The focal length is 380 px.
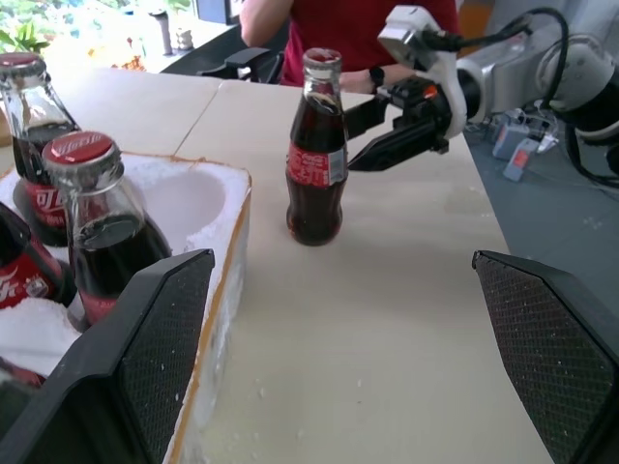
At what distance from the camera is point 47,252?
0.735 ft

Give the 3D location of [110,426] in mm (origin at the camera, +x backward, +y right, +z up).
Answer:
(-59, -31, -30)

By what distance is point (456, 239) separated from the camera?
399 mm

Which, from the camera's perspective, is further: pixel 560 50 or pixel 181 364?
pixel 560 50

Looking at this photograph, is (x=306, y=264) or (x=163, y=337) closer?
(x=163, y=337)

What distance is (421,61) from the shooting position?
0.32m

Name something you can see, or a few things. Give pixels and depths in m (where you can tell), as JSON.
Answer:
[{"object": "table", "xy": [387, 320]}, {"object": "lone cola bottle", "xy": [316, 156], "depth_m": 0.313}]

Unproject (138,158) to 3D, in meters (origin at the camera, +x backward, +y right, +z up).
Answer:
(-0.290, -0.128, 0.059)

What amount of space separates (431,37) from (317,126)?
114 mm

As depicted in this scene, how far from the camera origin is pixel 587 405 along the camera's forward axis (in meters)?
0.06

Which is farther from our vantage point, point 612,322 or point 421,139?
point 421,139

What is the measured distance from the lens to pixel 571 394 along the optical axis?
0.07m

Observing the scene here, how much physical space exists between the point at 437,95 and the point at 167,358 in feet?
1.06

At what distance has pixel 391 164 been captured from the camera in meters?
0.34

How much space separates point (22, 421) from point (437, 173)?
0.50 metres

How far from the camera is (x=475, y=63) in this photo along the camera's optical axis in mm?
340

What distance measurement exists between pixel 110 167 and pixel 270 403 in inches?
7.25

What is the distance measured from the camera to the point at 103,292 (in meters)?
0.19
